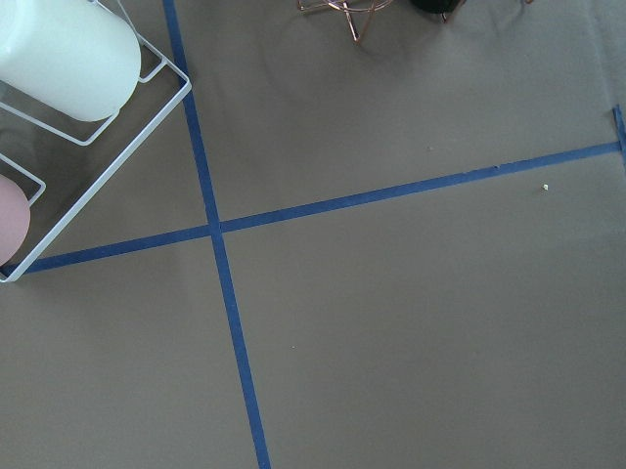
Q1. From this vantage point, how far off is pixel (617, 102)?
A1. 44.6 cm

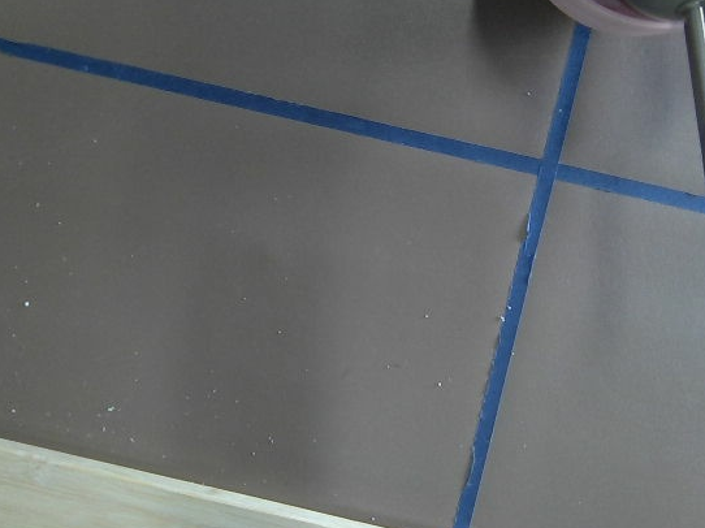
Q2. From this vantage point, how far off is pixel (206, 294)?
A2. 37.5 cm

